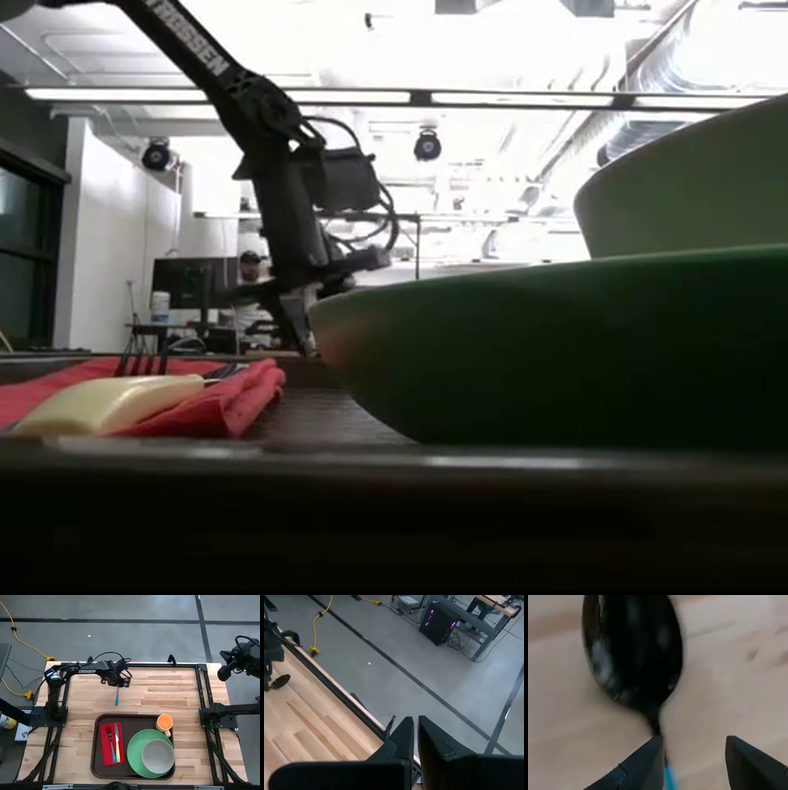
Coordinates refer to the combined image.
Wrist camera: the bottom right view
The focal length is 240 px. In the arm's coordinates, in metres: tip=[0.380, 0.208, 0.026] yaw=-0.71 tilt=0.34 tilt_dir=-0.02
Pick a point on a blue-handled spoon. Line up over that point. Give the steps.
Blue-handled spoon: at (632, 648)
Going straight down, the gripper lands at: (688, 740)
Offset right in the picture ~ -0.030 m
Offset up in the picture ~ 0.043 m
Picture right, in the arm's axes = (cos(yaw), sin(yaw)) = (cos(-0.71), sin(-0.71)) = (0.758, -0.652)
Picture up, in the arm's axes = (-sin(yaw), cos(yaw)) = (0.652, 0.758)
Move = offset right * picture right + offset up * picture up = -0.030 * (0.758, -0.652) + 0.043 * (0.652, 0.758) = (0.005, 0.052) m
New position = tip + move = (0.380, 0.208) + (0.005, 0.052) = (0.385, 0.260) m
Length of the move = sqrt(0.005**2 + 0.052**2) = 0.052 m
Lined up before moving (within 0.02 m)? 0.052 >= 0.02, so no
